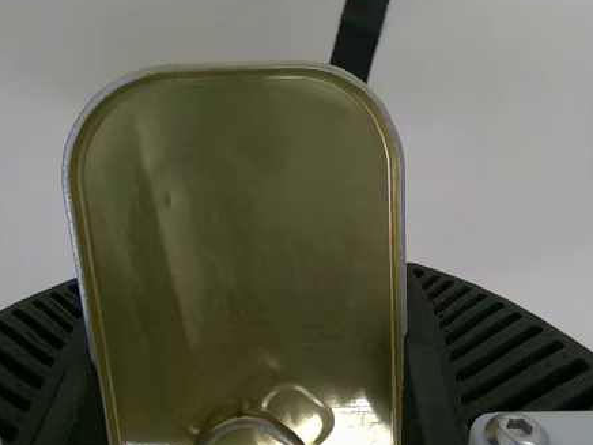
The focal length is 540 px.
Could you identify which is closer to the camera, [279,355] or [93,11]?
[279,355]

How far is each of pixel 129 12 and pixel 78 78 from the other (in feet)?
0.113

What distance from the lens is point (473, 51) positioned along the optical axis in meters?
0.244

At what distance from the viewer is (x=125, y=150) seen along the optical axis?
86mm

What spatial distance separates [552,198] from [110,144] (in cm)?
22.4

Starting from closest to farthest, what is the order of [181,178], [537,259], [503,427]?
[503,427] < [181,178] < [537,259]

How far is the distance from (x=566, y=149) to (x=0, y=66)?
251 millimetres

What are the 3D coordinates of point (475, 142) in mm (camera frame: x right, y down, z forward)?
(82, -37, 245)

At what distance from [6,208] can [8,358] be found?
0.155 meters

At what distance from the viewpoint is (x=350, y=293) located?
91 mm

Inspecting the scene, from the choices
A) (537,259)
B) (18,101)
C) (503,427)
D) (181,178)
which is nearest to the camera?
(503,427)

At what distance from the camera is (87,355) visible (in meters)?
0.089

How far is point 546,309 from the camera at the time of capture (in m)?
0.252

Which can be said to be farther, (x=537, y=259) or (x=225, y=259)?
(x=537, y=259)

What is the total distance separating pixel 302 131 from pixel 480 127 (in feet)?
0.590

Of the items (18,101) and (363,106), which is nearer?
(363,106)

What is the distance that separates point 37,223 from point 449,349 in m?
0.188

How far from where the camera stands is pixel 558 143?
9.86 inches

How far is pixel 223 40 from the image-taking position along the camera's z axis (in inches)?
9.00

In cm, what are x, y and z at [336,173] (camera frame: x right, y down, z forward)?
(0.7, -0.8, 8.9)

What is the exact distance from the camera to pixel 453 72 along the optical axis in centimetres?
24.3

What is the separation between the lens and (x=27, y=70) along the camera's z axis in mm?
219

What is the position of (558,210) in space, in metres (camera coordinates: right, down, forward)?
(0.124, -0.006, 0.251)
